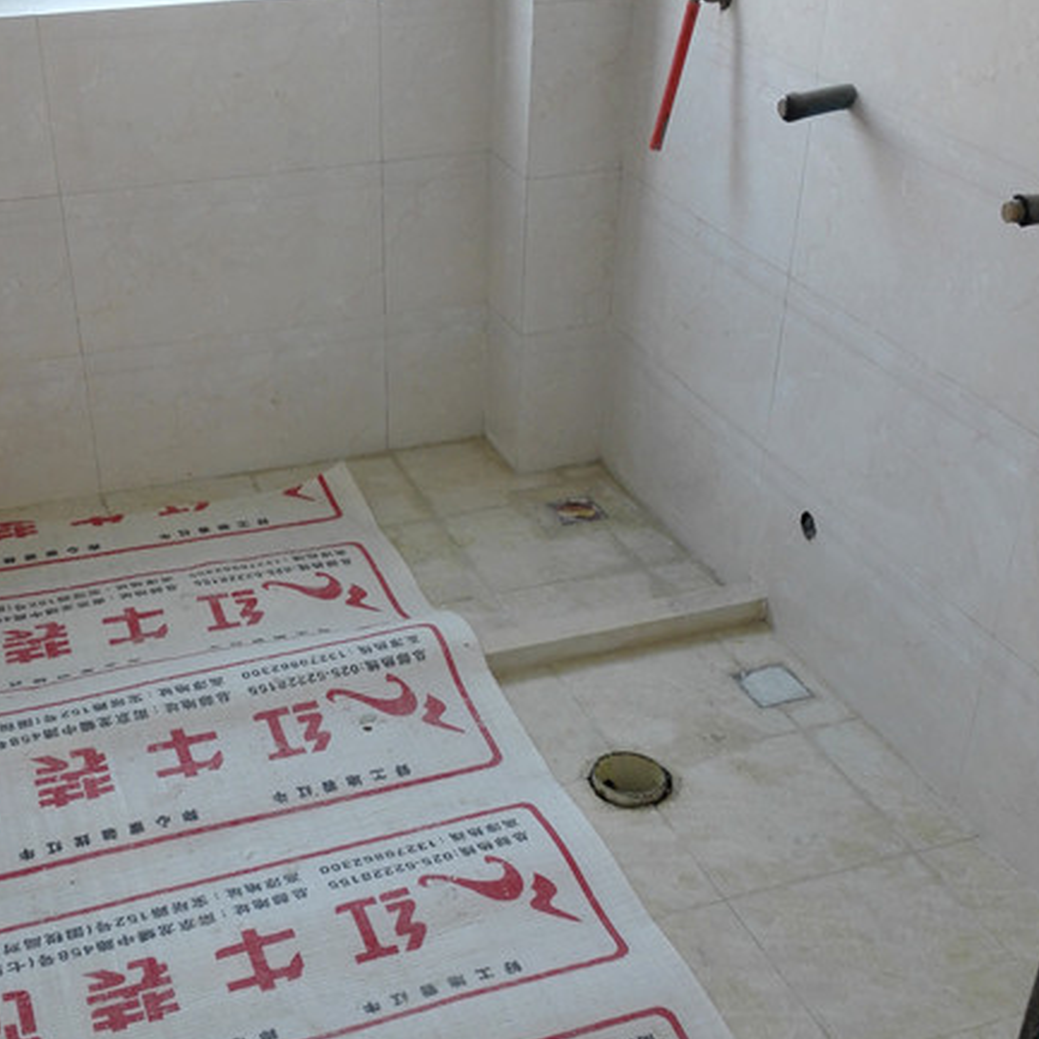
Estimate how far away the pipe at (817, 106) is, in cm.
215.0
